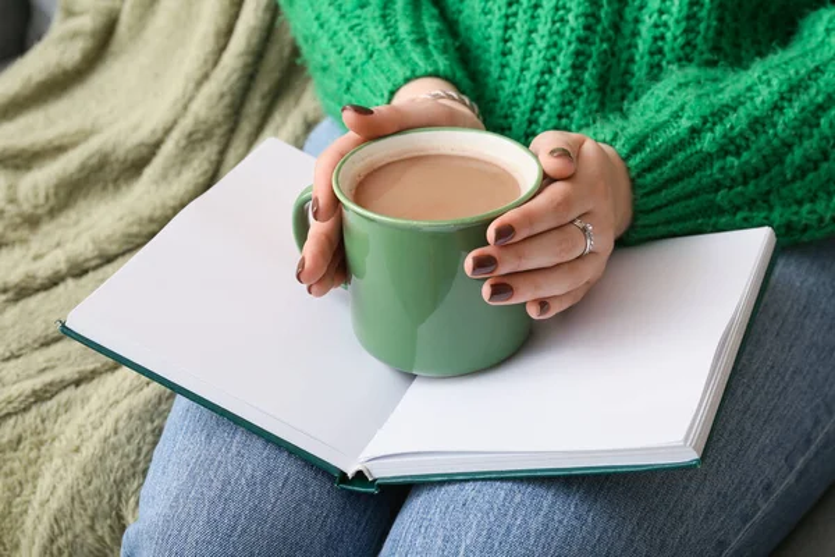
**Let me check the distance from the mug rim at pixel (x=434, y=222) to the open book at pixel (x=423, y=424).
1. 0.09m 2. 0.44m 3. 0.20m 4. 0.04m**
1

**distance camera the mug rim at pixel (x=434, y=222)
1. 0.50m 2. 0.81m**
1

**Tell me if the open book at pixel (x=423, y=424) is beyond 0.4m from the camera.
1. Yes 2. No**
1

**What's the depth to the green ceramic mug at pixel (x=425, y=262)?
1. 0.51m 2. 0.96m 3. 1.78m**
1

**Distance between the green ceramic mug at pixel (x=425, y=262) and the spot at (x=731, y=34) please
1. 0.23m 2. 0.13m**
1

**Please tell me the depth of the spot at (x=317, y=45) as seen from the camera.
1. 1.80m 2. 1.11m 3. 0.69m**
3

